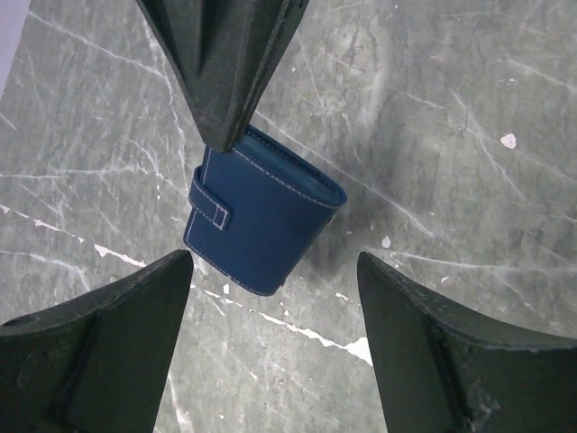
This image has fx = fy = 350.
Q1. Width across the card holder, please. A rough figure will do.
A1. 8 centimeters wide.

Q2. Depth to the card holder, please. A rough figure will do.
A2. I'd say 18 centimeters.

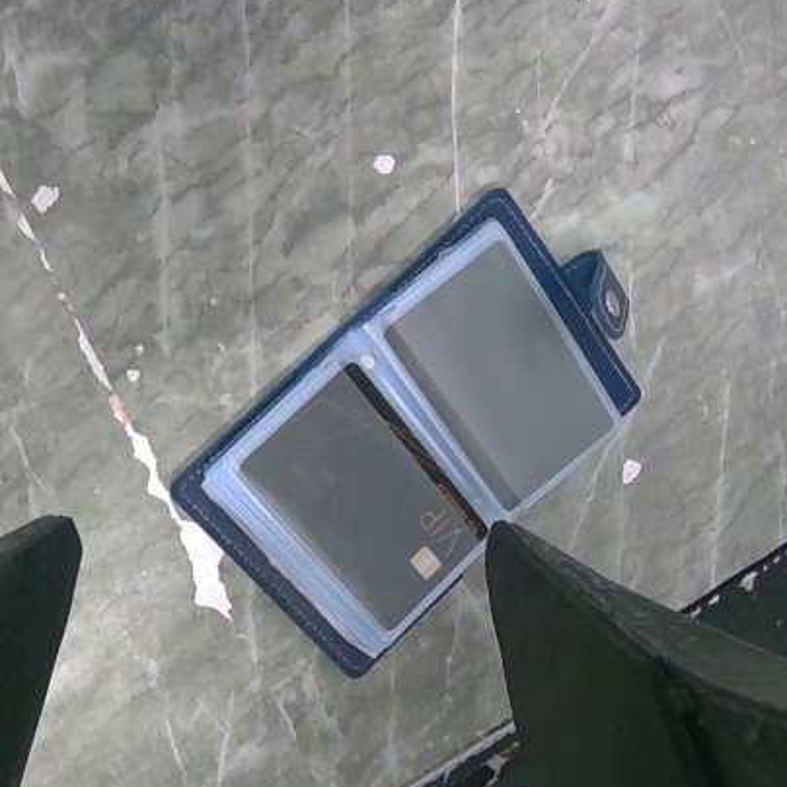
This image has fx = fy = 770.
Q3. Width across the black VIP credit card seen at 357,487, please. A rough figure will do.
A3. 5 centimeters wide.

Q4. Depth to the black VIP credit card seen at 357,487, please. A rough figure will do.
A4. I'd say 27 centimeters.

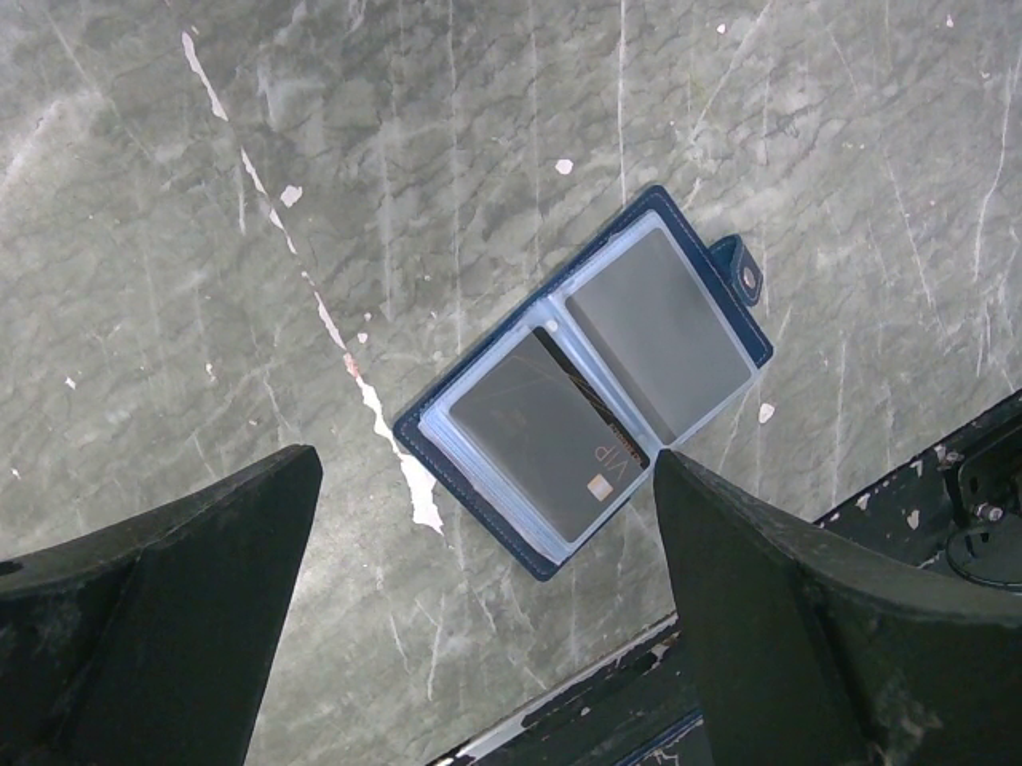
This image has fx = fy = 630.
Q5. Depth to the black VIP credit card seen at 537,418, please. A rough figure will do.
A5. I'd say 27 centimeters.

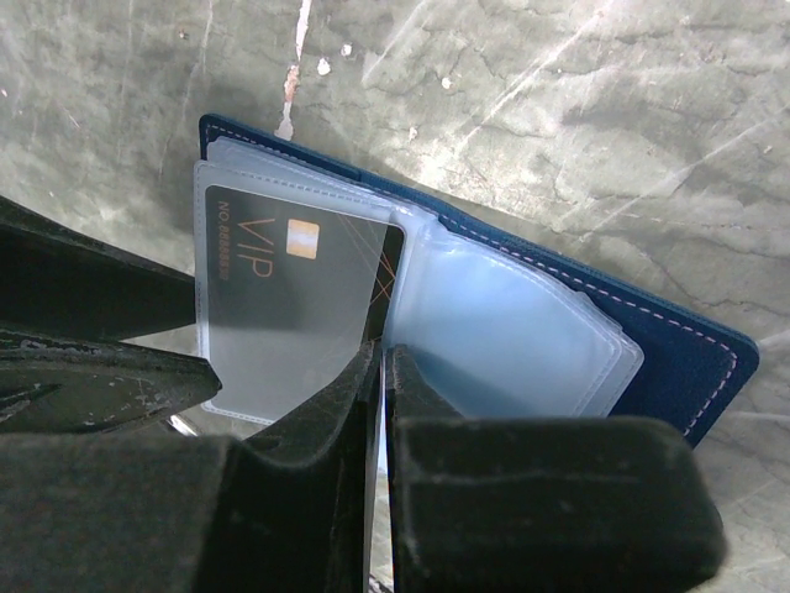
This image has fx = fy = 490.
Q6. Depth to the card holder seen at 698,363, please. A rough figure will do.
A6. I'd say 11 centimeters.

